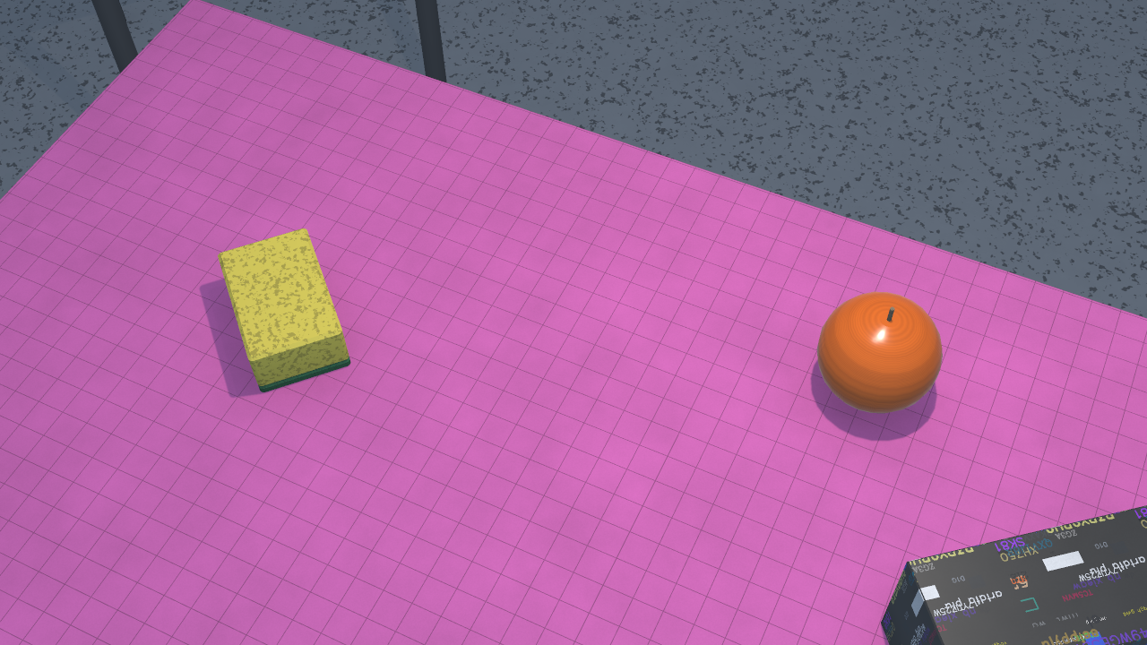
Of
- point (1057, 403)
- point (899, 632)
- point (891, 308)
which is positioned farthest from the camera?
point (1057, 403)

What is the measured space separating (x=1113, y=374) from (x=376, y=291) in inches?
17.77

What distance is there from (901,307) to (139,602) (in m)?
0.449

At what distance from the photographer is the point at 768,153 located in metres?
1.853

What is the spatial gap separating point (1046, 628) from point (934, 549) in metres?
0.111

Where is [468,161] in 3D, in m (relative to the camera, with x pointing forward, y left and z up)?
(0.908, 0.071, 0.109)

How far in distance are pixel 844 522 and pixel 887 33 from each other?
54.88 inches

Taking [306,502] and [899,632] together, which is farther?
[306,502]

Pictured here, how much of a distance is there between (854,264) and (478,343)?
9.61 inches

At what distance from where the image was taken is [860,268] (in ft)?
2.787

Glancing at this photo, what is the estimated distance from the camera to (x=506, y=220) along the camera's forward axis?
2.876 feet

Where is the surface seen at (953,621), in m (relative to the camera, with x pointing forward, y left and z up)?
(0.630, -0.179, -0.141)

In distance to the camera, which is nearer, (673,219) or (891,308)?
(891,308)

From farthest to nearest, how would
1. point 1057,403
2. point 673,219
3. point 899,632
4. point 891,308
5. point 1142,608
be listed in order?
point 673,219 > point 1057,403 > point 891,308 > point 899,632 > point 1142,608

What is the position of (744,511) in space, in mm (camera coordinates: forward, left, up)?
(750, -96, -106)

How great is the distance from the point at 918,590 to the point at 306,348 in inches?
14.49

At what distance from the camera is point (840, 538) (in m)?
0.739

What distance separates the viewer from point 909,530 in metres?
0.742

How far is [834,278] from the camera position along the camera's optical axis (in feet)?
2.773

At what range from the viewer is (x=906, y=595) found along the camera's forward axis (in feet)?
2.165

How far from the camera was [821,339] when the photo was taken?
76.9cm

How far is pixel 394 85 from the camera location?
951mm

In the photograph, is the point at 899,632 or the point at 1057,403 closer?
the point at 899,632
